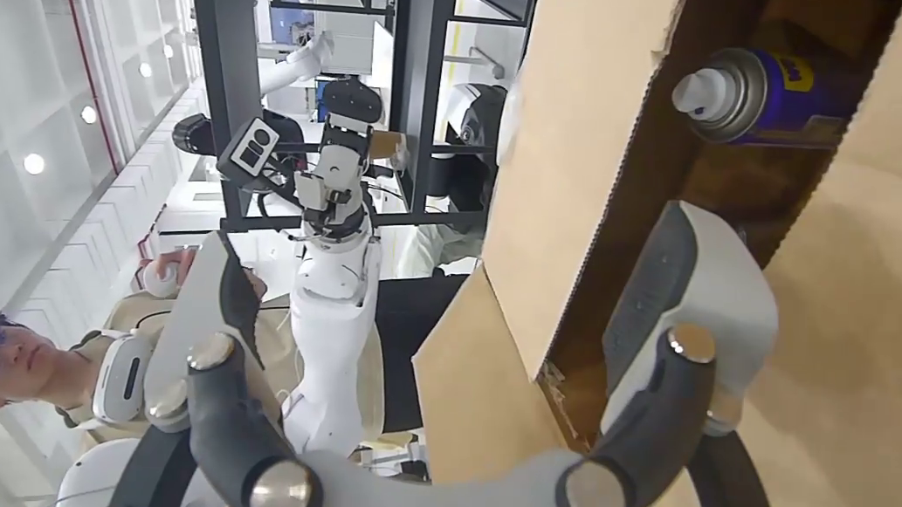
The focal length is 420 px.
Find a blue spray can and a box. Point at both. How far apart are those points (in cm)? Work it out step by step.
Blue spray can: at (753, 97), depth: about 17.2 cm
Box: at (884, 429), depth: about 8.2 cm
Difference in the image plane: about 9.7 cm
Depth difference = 17.2 - 8.2 = 9.0 cm
Total distance = sqrt(difference in the image plane^2 + depth difference^2) = sqrt(9.7^2 + 9.0^2) = 13.2 cm
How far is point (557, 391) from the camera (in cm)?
23.2
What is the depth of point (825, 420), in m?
0.094
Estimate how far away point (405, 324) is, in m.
0.982
